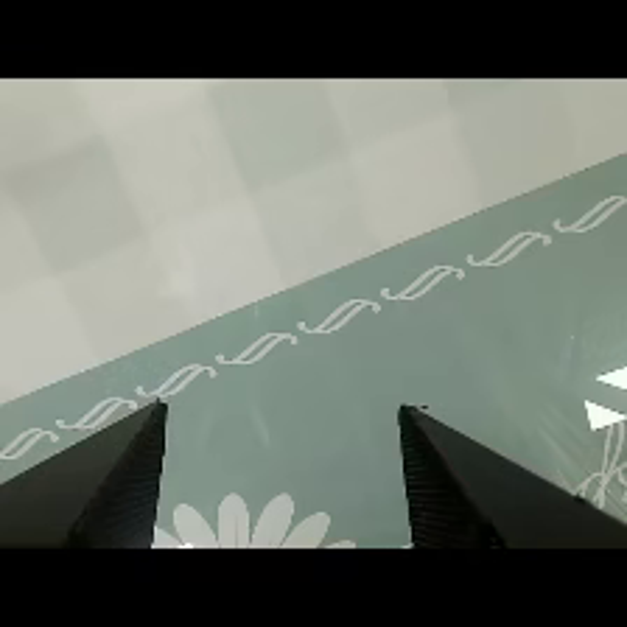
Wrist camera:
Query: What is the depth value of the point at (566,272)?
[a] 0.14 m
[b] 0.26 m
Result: b
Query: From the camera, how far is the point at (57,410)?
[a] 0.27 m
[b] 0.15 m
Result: a
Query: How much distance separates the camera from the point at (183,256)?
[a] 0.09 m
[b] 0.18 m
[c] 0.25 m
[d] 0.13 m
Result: c
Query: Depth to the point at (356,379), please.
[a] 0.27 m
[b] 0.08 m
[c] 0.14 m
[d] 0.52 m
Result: a
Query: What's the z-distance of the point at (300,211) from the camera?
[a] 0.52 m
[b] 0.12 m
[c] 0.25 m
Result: c
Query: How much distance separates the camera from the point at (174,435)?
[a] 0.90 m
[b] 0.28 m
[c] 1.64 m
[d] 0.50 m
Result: b
